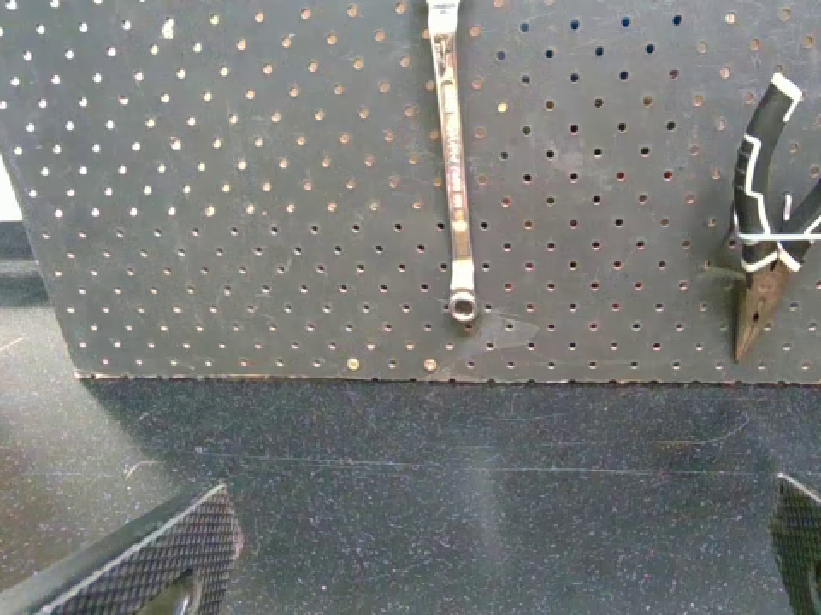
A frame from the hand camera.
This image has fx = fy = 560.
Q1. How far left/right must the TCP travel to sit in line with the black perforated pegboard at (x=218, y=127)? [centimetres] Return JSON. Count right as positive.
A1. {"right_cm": -17.5}

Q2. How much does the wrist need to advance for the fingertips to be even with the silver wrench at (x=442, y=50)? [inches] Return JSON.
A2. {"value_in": 9.4}

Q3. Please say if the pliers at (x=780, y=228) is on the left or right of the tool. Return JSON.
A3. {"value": "right"}

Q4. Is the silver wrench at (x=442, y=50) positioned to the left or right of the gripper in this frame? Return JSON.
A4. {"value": "left"}

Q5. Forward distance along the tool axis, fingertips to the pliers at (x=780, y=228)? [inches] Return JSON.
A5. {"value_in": 8.8}

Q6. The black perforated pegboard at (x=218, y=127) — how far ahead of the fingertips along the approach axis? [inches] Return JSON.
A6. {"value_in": 10.0}

